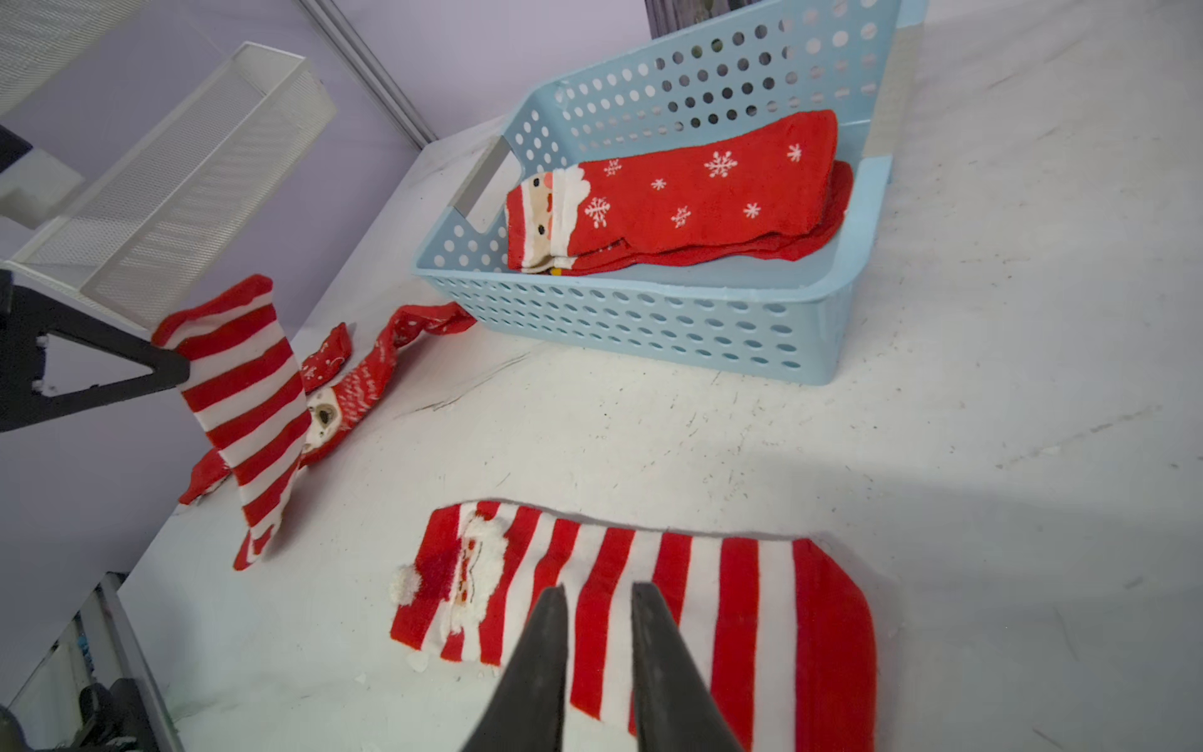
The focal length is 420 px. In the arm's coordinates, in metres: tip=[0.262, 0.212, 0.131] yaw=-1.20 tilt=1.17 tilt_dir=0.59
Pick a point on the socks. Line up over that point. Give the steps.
Socks: pixel (750, 606)
Where the gripper would land: (715, 655)
Gap right in the image ≈ 0.017 m
Gap up in the image ≈ 0.016 m
Image right, in the arm's axes = (cos(yaw), sin(yaw)) = (cos(-1.20), sin(-1.20)) = (0.362, -0.932)
Image up, in the arm's axes = (-sin(yaw), cos(yaw)) = (0.932, 0.362)
Move = gap right × image right + gap up × image up = 0.017 × (0.362, -0.932) + 0.016 × (0.932, 0.362) = (0.021, -0.010) m
Target = tip + move = (0.262, 0.212) + (0.021, -0.010) = (0.283, 0.202) m
Distance to move = √(0.021² + (-0.010)²) = 0.023 m
Lined up already (within 0.02 m)? 0.023 ≥ 0.02, so no
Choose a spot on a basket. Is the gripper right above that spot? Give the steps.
Basket: pixel (618, 318)
Where the gripper would land: (715, 655)
Gap right in the image ≈ -0.019 m
Gap up in the image ≈ 0.146 m
Image right, in the arm's axes = (cos(yaw), sin(yaw)) = (cos(-1.20), sin(-1.20)) = (0.362, -0.932)
Image up, in the arm's axes = (-sin(yaw), cos(yaw)) = (0.932, 0.362)
Move = gap right × image right + gap up × image up = -0.019 × (0.362, -0.932) + 0.146 × (0.932, 0.362) = (0.129, 0.071) m
Target = tip + move = (0.262, 0.212) + (0.129, 0.071) = (0.391, 0.283) m
Distance to move = √(0.129² + 0.071²) = 0.147 m
Lined up (within 0.02 m)? 0.147 ≥ 0.02, so no
